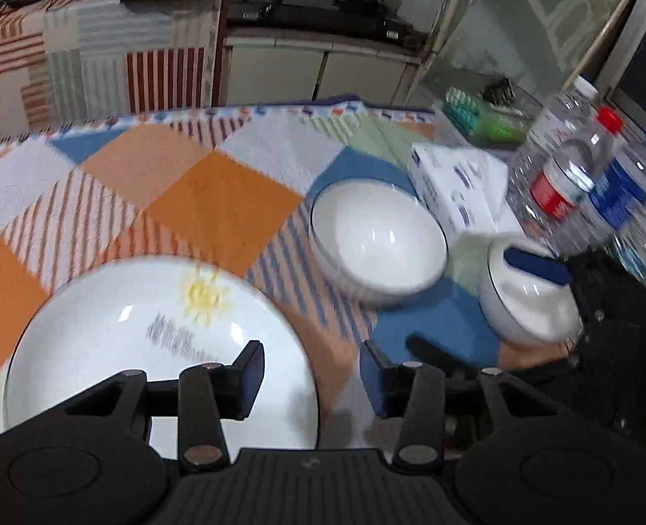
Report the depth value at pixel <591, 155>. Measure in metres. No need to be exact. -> I'd say 0.31 m.
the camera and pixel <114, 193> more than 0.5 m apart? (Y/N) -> N.
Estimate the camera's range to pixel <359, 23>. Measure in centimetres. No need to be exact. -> About 110 cm from the camera.
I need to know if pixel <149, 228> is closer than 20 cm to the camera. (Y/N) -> N.
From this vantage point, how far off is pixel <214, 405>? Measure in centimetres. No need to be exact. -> Approximately 8 cm.
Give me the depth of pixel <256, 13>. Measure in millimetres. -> That's 985 mm.
